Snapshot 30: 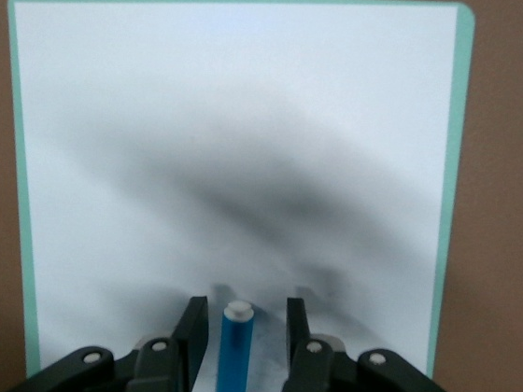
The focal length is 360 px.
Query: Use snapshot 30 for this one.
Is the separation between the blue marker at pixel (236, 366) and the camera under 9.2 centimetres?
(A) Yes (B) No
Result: B
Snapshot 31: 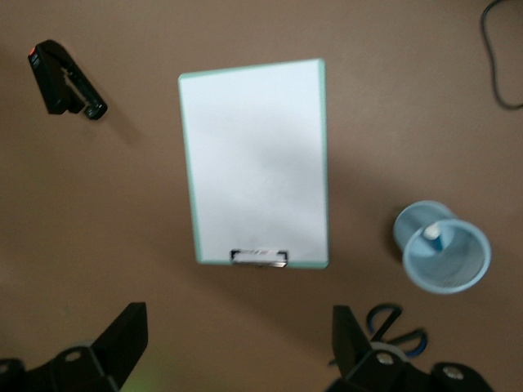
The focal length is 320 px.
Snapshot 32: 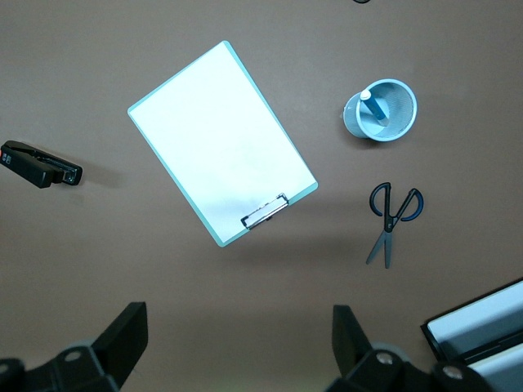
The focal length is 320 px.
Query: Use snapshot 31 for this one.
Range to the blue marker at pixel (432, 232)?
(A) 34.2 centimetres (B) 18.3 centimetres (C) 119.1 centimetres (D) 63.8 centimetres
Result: A
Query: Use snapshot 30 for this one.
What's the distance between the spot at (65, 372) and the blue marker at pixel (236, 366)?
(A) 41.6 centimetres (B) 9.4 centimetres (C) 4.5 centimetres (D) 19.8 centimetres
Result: B
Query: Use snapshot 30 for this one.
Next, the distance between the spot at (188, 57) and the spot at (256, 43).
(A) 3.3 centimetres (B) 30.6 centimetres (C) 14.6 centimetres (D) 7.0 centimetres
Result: A
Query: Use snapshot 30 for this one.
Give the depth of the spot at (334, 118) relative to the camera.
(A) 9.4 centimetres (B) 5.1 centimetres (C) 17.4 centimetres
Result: C
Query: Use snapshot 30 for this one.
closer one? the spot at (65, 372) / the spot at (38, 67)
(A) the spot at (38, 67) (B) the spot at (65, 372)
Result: B
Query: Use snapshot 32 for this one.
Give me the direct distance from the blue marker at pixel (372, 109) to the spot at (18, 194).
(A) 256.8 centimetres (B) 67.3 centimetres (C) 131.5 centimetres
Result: B
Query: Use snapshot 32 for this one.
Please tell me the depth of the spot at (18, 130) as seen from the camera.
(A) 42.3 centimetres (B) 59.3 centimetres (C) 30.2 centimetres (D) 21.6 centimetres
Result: B
